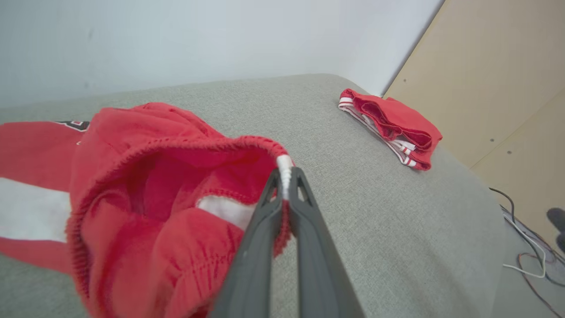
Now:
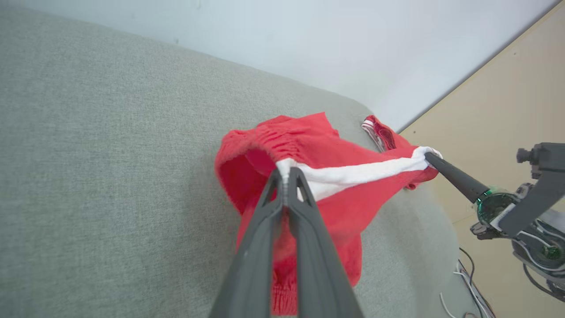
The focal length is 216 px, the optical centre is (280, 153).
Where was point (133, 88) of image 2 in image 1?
out of view
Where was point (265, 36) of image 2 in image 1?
[192, 37]
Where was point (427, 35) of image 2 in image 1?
out of view
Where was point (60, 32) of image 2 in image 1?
out of view
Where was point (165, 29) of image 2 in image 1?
[65, 79]
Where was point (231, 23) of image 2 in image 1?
[141, 38]
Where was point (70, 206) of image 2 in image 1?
out of view
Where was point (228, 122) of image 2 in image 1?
hidden
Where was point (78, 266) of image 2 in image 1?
out of view
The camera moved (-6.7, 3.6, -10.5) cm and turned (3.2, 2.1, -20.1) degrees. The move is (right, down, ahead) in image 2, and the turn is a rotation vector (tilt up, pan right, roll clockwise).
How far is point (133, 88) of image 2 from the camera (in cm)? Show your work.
Same point in image 1: out of view, so can't triangulate
Depth by eye ≈ 20.8 cm
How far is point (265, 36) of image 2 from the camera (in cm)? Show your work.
Same point in image 1: (192, 37)
Lens distortion: small
With the camera's turn undone = (192, 37) rotated by (-3.2, -2.1, 20.1) degrees = (228, 27)
Parallax in x = 228 − 265 = -37 px
Pixels from centre = 228 − 280 = -52 px
Depth = (focal length × move right − pixels from centre × move ahead) ÷ parallax = (216 × (-6.7) − (-52) × (-10.5)) ÷ (-37) = (-1447.2 − 546) ÷ (-37) = -1993.2 ÷ (-37) = 53.9 cm
